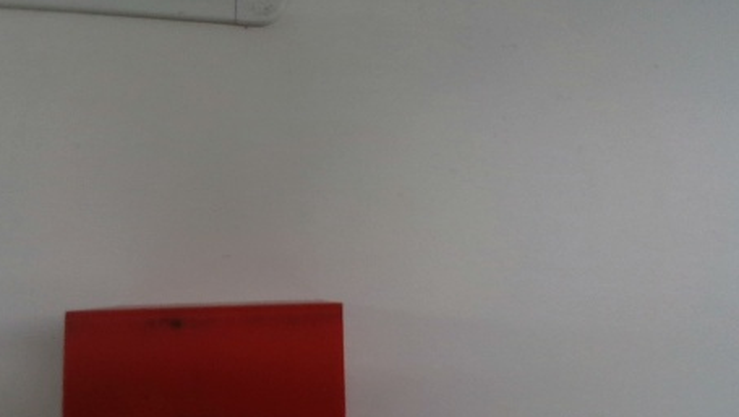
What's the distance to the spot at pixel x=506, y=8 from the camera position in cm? 18.2
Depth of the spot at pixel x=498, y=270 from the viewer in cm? 18.0
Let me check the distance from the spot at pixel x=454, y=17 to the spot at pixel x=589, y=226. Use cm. 6.1
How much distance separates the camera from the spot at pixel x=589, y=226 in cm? 18.2
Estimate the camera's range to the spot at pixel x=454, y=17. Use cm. 18.2
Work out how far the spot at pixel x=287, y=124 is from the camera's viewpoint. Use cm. 17.7
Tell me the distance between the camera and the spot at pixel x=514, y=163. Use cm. 18.1
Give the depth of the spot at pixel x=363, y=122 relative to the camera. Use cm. 17.9
